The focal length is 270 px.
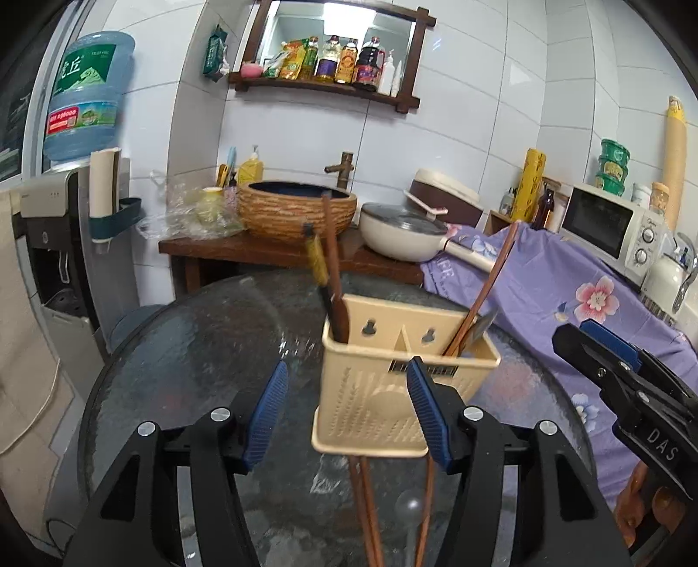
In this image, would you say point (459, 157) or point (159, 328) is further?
point (459, 157)

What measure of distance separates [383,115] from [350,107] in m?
0.142

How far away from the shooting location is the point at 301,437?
0.864 ft

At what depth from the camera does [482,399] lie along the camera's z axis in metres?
0.354

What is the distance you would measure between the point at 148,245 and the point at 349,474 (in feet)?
2.867

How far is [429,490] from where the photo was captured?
0.719ft

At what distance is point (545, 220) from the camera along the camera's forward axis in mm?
839

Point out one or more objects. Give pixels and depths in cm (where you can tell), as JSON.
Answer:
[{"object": "purple floral cloth", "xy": [567, 284], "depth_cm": 66.6}, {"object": "black gold-banded chopstick", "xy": [314, 261]}, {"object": "water dispenser", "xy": [65, 196]}, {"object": "woven basin", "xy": [296, 209], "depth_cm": 67.2}, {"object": "round glass table", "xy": [196, 349]}, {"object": "cream pot", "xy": [402, 230], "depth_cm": 71.0}]

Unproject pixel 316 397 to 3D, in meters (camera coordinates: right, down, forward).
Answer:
(-0.040, 0.132, 0.319)

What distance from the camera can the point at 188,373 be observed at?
0.300m

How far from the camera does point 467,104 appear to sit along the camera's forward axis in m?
0.892

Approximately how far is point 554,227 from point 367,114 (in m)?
0.896

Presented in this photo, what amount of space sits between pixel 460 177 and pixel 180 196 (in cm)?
112.1

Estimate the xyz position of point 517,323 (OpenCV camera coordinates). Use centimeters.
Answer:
(47.2, 8.5, 63.7)

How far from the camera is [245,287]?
0.519 m

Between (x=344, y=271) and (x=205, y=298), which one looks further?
(x=344, y=271)

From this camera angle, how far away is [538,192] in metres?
0.915

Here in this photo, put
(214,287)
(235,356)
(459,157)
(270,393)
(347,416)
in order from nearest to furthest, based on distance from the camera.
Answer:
(270,393) → (347,416) → (235,356) → (214,287) → (459,157)
